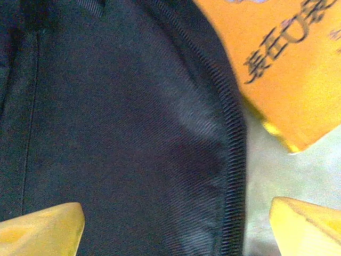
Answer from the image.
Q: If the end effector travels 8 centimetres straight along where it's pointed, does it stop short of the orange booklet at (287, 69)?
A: No.
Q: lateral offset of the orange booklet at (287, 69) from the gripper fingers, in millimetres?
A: It comes to 68 millimetres right.
